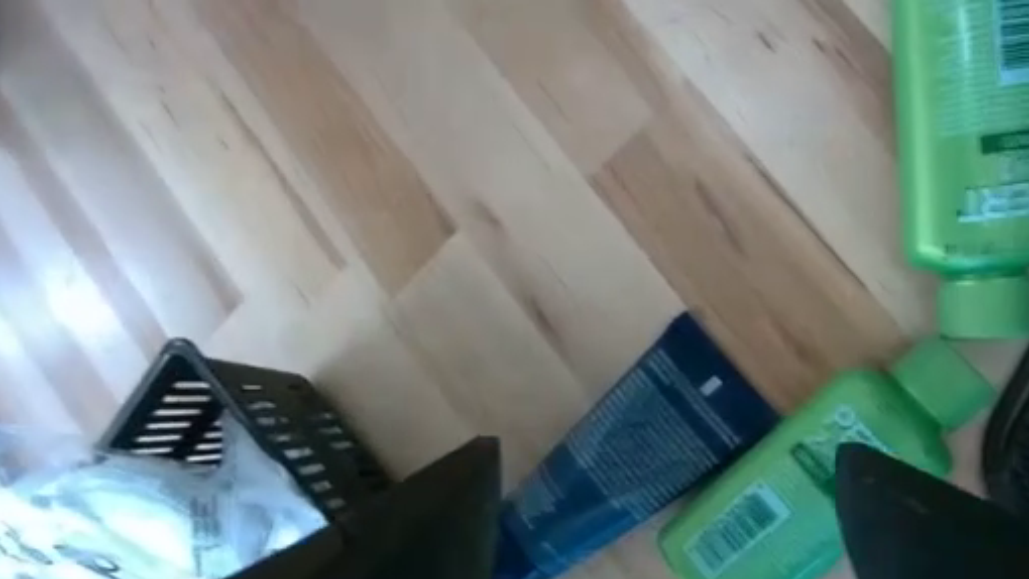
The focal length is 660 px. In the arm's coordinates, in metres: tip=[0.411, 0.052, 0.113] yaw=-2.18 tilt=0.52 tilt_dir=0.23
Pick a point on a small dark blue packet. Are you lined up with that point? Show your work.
Small dark blue packet: at (682, 414)
Where the gripper would land: (763, 433)
Gap right in the image: about -0.027 m
Gap up in the image: about 0.003 m
Image right, in the arm's axes = (cos(yaw), sin(yaw)) = (cos(-2.18), sin(-2.18)) = (-0.572, -0.820)
Image up, in the arm's axes = (-sin(yaw), cos(yaw)) = (0.820, -0.572)
Move = gap right * image right + gap up * image up = -0.027 * (-0.572, -0.820) + 0.003 * (0.820, -0.572) = (0.018, 0.020) m
New position = tip + move = (0.411, 0.052) + (0.018, 0.020) = (0.429, 0.072) m
Length of the move = sqrt(0.018^2 + 0.020^2) = 0.027 m
Lined up (within 0.02 m)? 0.027 >= 0.02, so no
